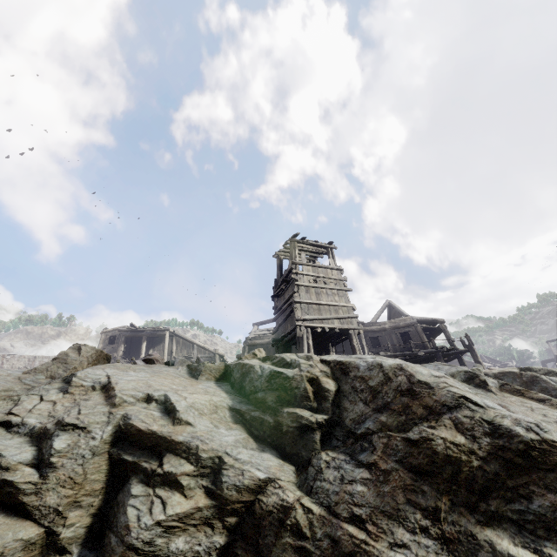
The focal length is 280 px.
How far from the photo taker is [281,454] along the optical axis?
4.59 meters

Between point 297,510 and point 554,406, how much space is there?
257 inches

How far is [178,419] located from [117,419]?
927mm

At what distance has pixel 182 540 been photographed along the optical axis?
3.41m

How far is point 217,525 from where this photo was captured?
366 centimetres

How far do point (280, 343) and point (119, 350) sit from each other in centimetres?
2099

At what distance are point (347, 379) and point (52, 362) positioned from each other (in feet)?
19.3

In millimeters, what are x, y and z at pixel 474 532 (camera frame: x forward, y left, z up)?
(3182, -2242, -2898)

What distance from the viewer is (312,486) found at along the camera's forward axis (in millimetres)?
3895

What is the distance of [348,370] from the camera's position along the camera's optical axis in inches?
204

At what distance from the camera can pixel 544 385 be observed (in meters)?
8.99

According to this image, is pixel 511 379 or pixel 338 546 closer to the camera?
pixel 338 546

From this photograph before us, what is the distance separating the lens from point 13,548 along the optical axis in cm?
308

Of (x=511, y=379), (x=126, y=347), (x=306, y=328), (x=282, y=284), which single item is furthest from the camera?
(x=126, y=347)

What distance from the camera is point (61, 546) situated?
10.9 ft

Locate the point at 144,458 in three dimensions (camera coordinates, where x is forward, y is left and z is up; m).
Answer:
(3.98, 1.92, -2.57)

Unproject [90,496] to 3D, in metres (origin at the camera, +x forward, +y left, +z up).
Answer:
(3.70, 2.50, -2.89)

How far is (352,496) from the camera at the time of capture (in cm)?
355

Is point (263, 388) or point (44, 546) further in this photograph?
point (263, 388)

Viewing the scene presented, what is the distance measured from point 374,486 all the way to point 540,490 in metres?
1.90

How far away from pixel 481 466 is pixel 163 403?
4648 millimetres

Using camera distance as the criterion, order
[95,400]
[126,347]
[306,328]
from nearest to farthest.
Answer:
1. [95,400]
2. [306,328]
3. [126,347]

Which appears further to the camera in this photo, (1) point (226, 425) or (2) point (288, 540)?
(1) point (226, 425)
